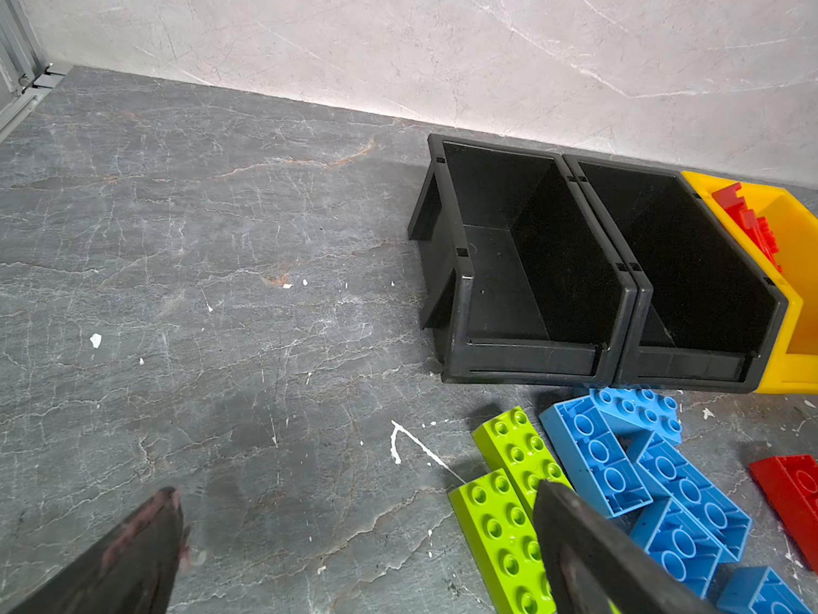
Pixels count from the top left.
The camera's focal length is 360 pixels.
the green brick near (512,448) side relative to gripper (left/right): right
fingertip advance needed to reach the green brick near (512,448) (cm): 10.0
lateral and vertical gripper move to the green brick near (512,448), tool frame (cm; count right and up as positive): (9.4, -8.2)
